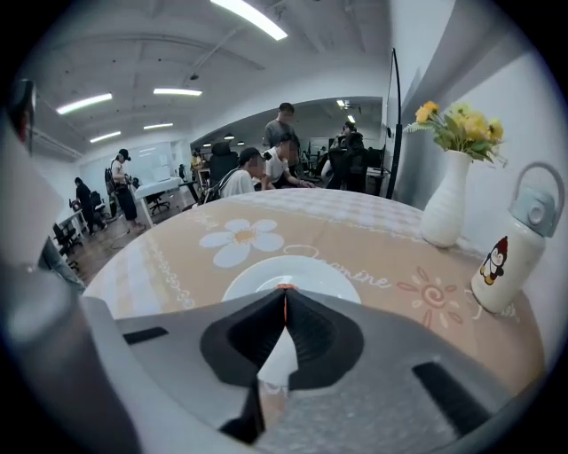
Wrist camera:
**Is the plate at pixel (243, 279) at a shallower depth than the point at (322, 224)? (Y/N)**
Y

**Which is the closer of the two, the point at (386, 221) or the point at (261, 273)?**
The point at (261, 273)

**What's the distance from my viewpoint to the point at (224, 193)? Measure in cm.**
88.0 cm

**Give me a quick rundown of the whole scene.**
A gripper is reaching over a table covered with a tan, flower-patterned cloth, with a white plate just beyond the jaws. A white vase of yellow flowers and a light-coloured bottle with a grey-blue lid stand on the right. Behind the table is an open office-like room with several people, desks, chairs and bright ceiling lights.

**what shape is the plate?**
The plate is round.

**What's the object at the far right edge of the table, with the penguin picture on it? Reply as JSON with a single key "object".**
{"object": "bottle"}

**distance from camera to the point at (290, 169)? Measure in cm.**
179.4 cm

